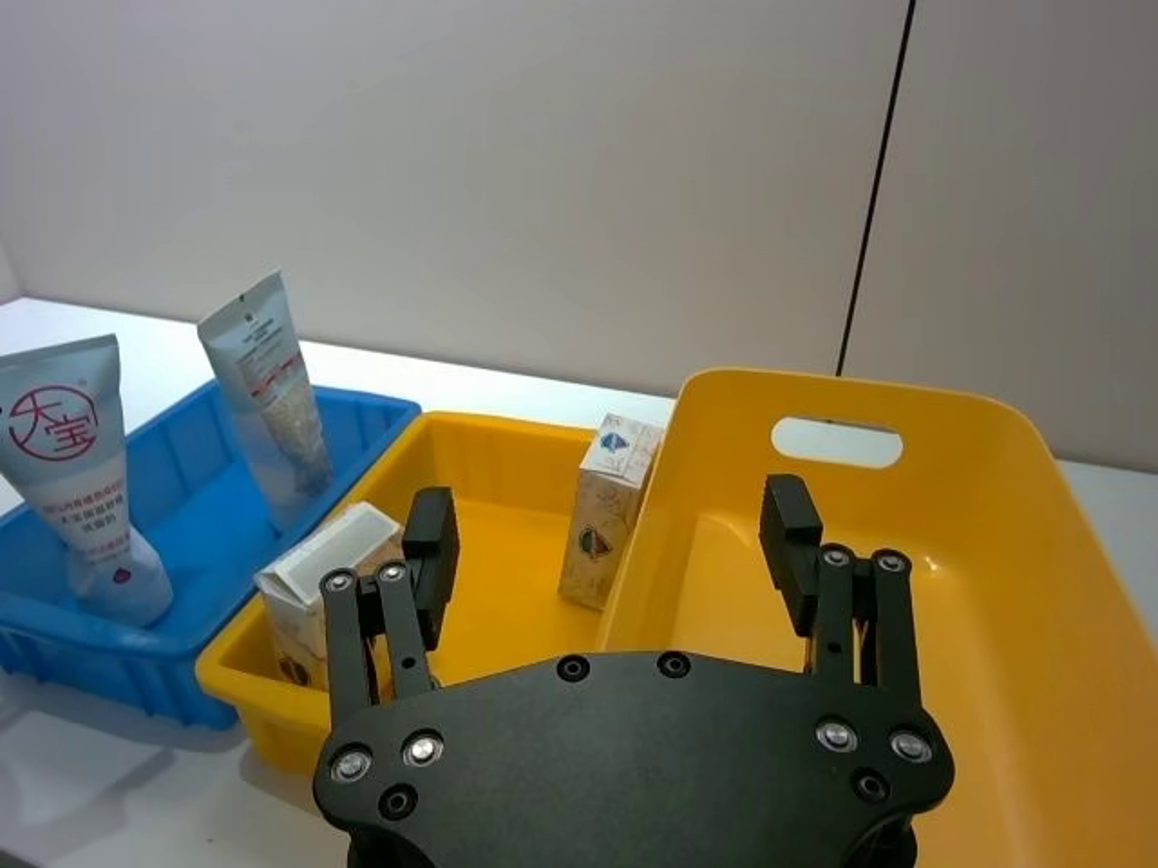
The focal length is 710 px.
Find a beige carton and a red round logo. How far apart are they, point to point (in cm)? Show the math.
Beige carton: pixel (621, 452), depth ≈ 39.1 cm
Red round logo: pixel (55, 416), depth ≈ 34.8 cm
Offset in the image plane ≈ 28.3 cm
Depth offset = 39.1 - 34.8 = 4.3 cm
Straight-line distance = √(offset in the image plane² + depth offset²) = √(28.3² + 4.3²) = 28.6 cm
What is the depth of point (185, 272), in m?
0.77
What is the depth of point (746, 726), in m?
0.11
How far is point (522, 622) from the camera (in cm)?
41.9
